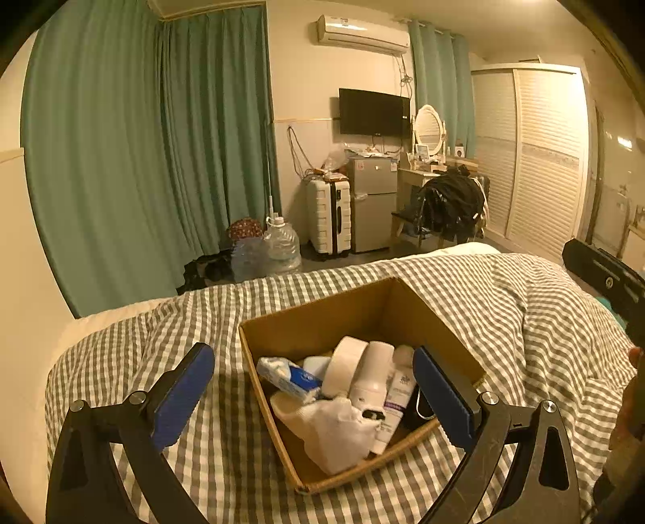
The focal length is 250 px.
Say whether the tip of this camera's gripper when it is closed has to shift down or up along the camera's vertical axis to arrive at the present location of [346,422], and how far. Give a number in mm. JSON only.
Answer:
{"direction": "down", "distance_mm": 105}

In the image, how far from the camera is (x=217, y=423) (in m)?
0.226

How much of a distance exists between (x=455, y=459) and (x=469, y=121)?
3046 millimetres

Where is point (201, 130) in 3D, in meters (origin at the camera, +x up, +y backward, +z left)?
(1.215, -1.683, 0.943)

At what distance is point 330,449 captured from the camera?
196 millimetres

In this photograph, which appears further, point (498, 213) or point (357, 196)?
point (498, 213)

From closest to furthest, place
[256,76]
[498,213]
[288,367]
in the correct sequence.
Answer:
[288,367] → [256,76] → [498,213]

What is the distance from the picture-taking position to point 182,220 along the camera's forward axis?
1893 millimetres

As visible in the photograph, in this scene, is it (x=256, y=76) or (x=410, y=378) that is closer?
(x=410, y=378)

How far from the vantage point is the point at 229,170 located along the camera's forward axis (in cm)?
193.4

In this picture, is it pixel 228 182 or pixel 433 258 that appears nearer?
pixel 433 258

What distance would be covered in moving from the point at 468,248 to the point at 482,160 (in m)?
2.225

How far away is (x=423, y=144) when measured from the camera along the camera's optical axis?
1986mm

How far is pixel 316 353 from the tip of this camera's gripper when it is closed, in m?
0.226

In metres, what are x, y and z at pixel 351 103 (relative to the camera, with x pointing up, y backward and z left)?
(1.467, -1.738, -0.330)

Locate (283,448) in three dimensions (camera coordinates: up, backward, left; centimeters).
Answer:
(-13.1, -15.4, 2.2)

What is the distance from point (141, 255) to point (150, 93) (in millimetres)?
1259

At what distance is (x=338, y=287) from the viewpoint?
1.531 ft

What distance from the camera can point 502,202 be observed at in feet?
6.525

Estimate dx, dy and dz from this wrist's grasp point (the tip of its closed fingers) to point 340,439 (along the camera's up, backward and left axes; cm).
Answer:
(-12.2, -6.7, -2.6)

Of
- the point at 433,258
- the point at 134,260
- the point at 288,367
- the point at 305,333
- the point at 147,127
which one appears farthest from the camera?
the point at 147,127

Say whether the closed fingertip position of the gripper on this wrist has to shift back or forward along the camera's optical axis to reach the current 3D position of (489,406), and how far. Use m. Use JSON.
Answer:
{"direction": "back", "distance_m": 0.073}

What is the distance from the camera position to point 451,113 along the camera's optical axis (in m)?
1.888

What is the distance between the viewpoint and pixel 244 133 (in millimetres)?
1814

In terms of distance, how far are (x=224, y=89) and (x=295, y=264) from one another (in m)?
1.596

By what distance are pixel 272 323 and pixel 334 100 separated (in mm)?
2158

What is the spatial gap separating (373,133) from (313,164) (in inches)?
24.89
